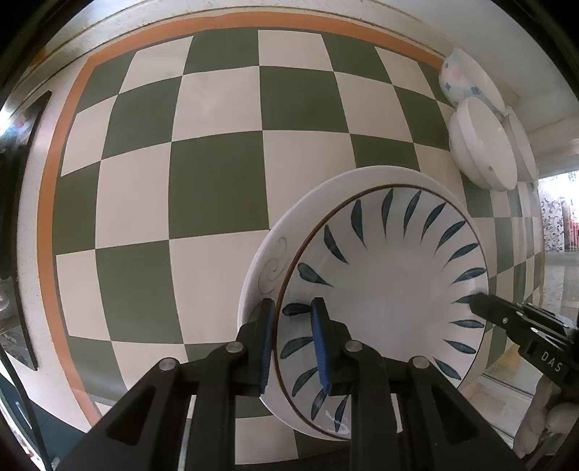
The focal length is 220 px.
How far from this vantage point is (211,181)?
154mm

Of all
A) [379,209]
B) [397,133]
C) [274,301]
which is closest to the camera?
[274,301]

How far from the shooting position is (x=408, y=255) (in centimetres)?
14.3

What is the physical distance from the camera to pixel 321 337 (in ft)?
0.266

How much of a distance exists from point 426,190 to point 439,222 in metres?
0.028

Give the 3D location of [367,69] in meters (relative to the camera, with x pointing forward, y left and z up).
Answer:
(0.183, -0.087, 0.199)

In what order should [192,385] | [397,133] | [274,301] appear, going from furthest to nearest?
[397,133]
[274,301]
[192,385]

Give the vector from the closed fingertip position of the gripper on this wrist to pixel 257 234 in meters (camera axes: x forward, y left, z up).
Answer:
(0.029, 0.024, 0.042)

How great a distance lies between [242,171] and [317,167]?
5.9cm

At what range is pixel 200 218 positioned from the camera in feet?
0.500

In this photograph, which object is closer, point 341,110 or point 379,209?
point 379,209

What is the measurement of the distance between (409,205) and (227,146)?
0.459 feet

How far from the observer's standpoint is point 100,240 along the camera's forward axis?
0.443 ft

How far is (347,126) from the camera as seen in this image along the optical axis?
175 millimetres

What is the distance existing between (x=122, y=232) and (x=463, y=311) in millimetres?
286

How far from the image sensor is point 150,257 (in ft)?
0.473

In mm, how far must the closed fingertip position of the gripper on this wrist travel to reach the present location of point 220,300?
57

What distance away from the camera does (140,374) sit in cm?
13.7

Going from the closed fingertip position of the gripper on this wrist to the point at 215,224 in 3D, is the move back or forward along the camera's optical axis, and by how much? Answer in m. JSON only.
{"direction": "forward", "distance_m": 0.024}

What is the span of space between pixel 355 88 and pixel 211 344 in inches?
10.53

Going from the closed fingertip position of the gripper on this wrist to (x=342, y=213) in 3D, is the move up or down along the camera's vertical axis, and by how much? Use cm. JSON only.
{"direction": "up", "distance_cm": 5.2}

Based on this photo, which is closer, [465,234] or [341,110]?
[465,234]

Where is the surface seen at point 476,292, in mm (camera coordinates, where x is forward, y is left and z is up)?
(136, -155, -40)

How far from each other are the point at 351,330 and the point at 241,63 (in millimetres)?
251

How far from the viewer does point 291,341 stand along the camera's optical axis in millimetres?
115

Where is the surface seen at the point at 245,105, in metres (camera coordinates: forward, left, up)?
(0.160, 0.039, 0.119)

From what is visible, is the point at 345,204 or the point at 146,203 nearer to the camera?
the point at 345,204
